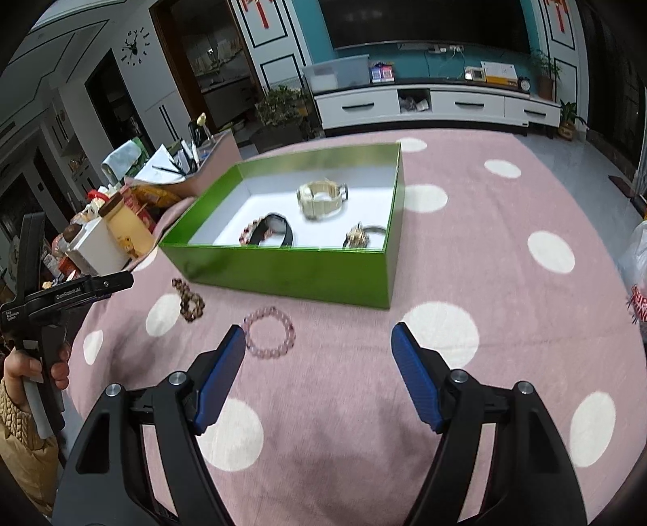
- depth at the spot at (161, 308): 29.5 cm
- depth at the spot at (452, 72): 133.6 cm
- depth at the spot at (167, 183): 44.8 cm
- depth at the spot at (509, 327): 16.5 cm
